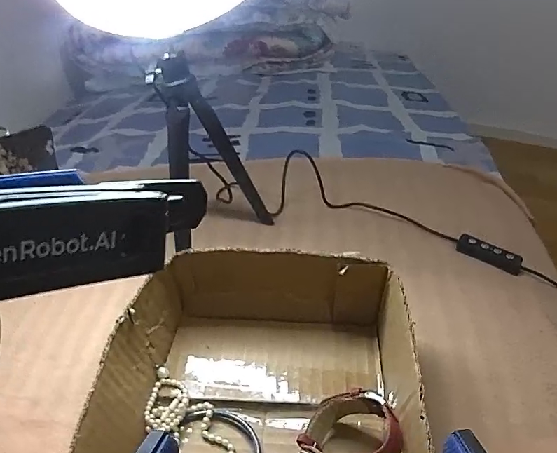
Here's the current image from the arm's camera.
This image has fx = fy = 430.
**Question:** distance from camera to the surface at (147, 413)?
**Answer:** Around 25.1 centimeters

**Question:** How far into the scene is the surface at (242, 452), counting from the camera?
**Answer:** Around 23.4 centimeters

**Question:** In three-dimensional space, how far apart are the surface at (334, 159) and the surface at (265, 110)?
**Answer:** Around 30.4 centimeters

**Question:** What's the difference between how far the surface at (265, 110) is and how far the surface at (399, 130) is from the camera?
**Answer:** Around 11.6 centimeters

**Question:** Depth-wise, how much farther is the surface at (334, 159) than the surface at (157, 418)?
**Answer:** Around 33.6 centimeters

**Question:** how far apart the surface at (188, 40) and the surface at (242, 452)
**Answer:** Around 106.5 centimeters

